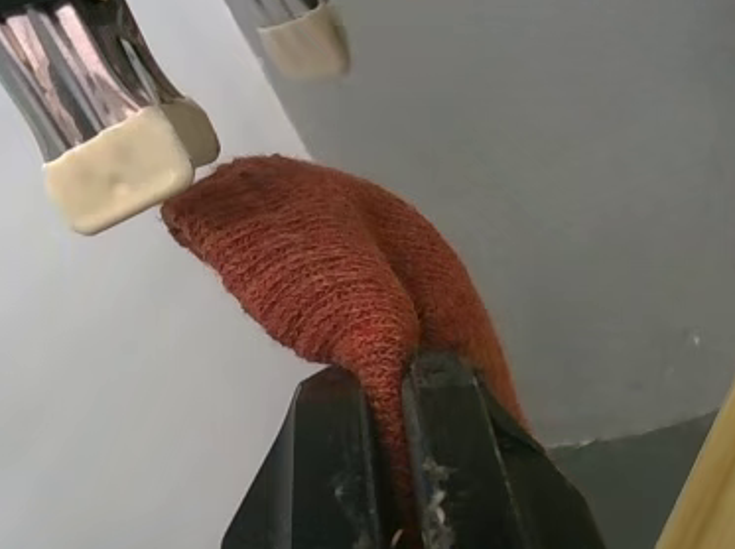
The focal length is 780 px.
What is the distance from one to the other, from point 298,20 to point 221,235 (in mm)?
60

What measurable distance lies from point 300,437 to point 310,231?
0.123ft

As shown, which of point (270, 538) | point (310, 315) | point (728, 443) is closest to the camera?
point (270, 538)

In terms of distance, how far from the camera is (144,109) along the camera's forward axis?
101mm

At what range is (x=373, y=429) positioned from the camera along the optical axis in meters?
0.08

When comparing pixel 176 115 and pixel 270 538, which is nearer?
pixel 270 538

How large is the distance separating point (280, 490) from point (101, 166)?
0.175 feet

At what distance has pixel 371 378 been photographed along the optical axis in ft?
0.30

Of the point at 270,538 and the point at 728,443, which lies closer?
the point at 270,538

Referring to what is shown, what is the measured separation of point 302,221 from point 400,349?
1.02 inches

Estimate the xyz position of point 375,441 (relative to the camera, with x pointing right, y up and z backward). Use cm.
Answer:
(0.1, -1.8, -8.2)

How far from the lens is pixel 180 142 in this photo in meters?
0.10

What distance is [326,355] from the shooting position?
99mm

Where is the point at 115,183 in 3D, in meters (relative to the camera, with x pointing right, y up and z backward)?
(-0.033, 0.012, -0.103)

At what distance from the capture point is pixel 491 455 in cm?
7.3

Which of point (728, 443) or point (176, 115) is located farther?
point (728, 443)

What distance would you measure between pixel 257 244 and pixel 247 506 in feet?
0.14

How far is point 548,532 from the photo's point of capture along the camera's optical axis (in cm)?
6.8

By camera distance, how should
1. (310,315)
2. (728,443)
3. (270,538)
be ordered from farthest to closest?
(728,443) → (310,315) → (270,538)

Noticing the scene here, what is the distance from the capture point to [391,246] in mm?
115

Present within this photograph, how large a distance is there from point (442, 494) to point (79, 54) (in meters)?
0.07

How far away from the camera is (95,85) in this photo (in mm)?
101

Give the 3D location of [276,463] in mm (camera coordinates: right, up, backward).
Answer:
(-9, -19, -78)
